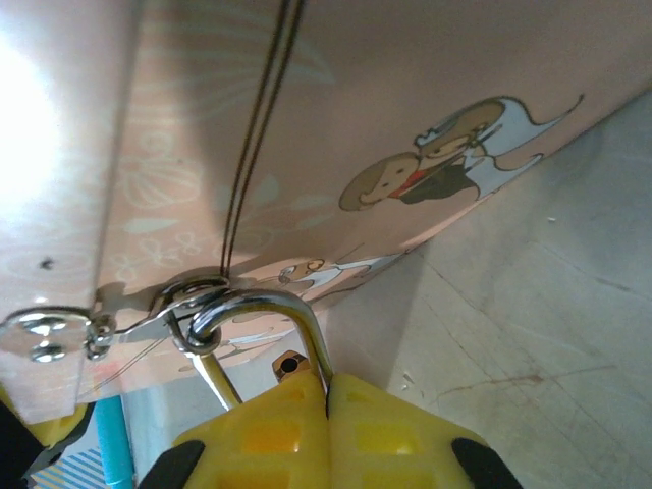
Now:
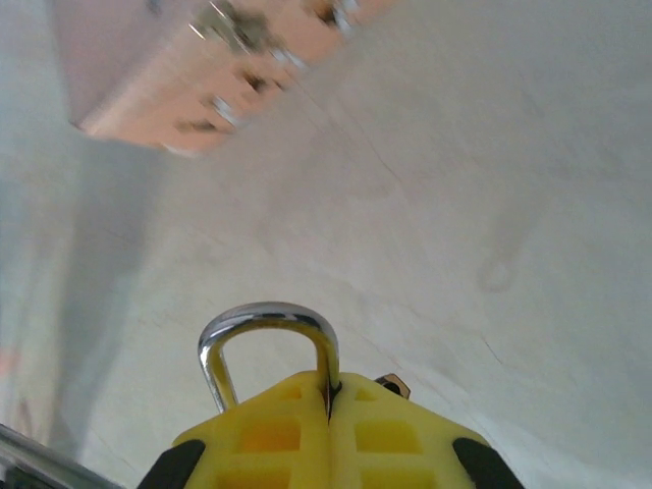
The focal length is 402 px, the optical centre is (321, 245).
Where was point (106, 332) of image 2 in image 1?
out of view
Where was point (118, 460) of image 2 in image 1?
out of view
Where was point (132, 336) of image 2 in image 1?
out of view
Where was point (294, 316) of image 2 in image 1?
moved
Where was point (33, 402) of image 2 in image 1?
out of view
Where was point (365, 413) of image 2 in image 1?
on the gripper
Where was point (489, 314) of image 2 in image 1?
out of view
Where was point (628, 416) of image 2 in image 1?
out of view
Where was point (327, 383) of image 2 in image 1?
on the gripper
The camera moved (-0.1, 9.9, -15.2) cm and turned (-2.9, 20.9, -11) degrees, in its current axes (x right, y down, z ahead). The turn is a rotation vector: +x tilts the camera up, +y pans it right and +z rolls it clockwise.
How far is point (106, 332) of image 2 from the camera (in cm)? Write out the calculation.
Match in image 1: out of view, so can't triangulate
Depth ≈ 37.7 cm
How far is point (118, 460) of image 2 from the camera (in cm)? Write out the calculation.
Match in image 1: out of view, so can't triangulate
Depth ≈ 36.1 cm
